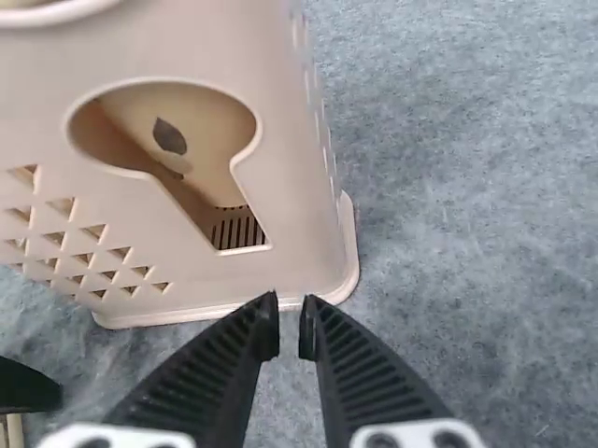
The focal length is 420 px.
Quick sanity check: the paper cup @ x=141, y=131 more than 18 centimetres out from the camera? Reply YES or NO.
NO

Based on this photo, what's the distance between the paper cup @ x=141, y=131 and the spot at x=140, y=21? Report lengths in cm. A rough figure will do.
Approximately 4 centimetres

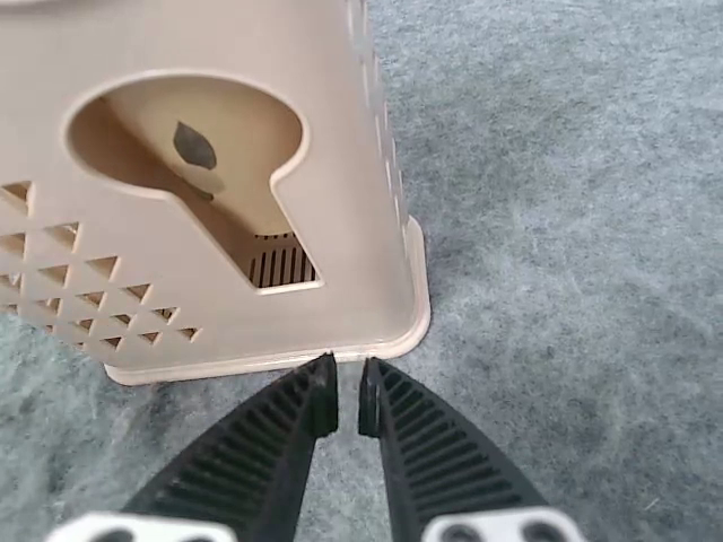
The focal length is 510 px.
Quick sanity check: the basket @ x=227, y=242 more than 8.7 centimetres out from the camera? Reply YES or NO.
YES

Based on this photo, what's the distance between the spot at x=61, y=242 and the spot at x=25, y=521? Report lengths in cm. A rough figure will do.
Approximately 12 centimetres

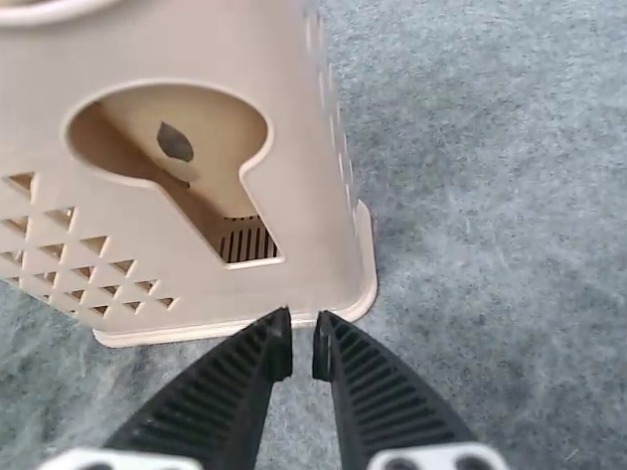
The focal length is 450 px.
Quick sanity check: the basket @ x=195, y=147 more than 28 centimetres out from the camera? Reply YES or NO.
NO

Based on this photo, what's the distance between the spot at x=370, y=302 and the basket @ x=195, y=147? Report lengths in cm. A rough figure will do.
Approximately 10 centimetres

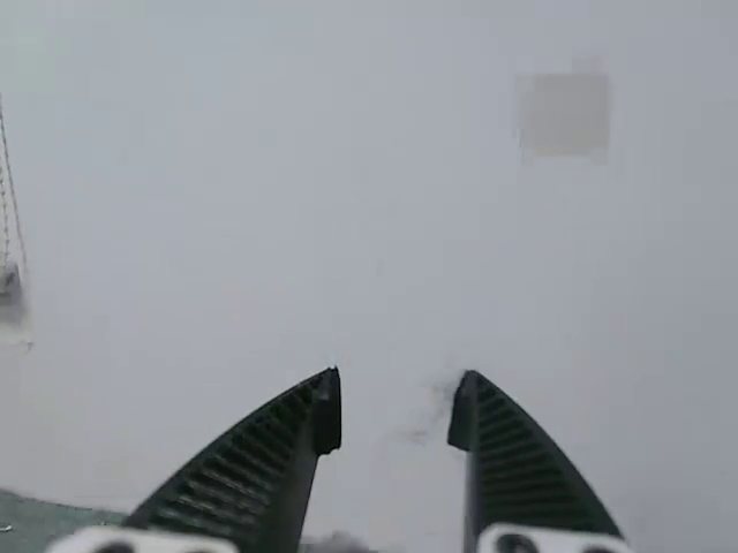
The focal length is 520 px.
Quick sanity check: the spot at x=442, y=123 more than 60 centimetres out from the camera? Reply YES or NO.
NO

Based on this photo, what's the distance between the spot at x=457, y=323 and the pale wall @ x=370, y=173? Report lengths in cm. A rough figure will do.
Approximately 13 centimetres

